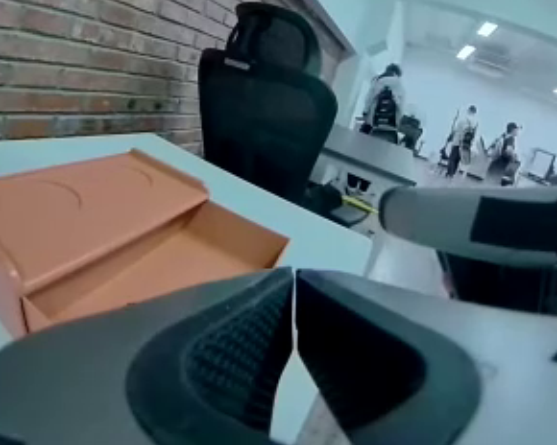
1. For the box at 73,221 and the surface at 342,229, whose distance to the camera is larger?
For the box at 73,221 versus the surface at 342,229, the deeper object is the surface at 342,229.
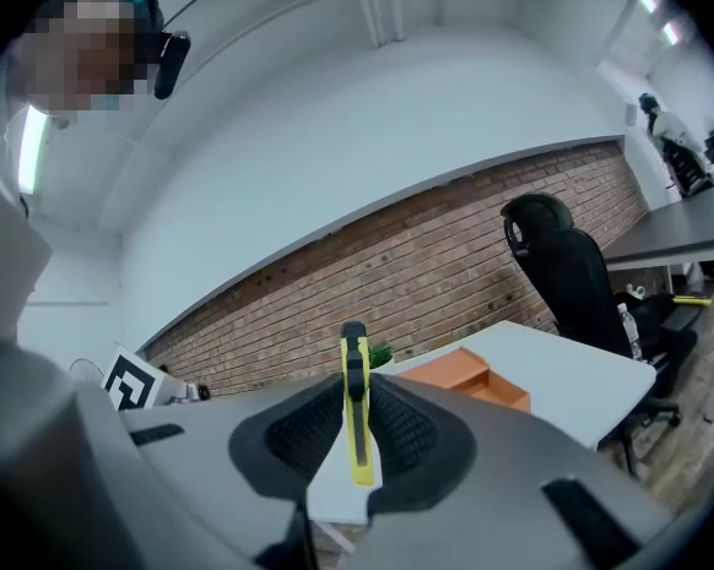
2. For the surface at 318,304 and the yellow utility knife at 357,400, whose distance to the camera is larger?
For the surface at 318,304 versus the yellow utility knife at 357,400, the deeper object is the surface at 318,304.
